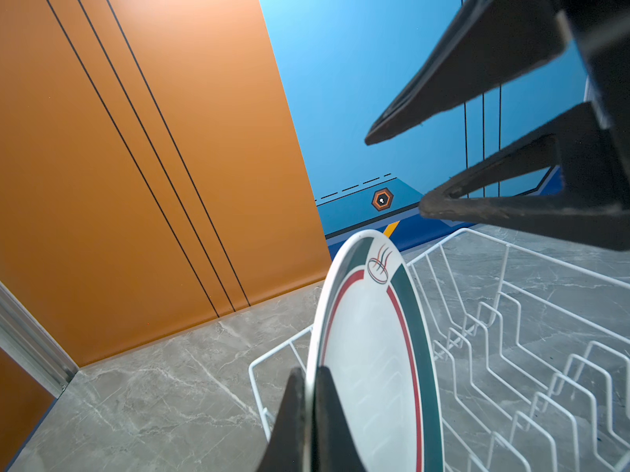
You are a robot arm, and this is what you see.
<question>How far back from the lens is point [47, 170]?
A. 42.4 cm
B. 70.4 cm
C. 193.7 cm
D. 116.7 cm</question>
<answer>A. 42.4 cm</answer>
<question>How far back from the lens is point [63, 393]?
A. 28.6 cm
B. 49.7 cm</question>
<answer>B. 49.7 cm</answer>
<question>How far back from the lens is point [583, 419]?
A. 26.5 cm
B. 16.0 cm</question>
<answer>A. 26.5 cm</answer>
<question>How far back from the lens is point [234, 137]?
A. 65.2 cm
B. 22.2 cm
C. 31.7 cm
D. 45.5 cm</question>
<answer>D. 45.5 cm</answer>
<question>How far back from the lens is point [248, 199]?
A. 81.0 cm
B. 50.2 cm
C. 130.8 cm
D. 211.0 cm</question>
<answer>B. 50.2 cm</answer>
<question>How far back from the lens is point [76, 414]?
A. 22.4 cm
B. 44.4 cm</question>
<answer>B. 44.4 cm</answer>
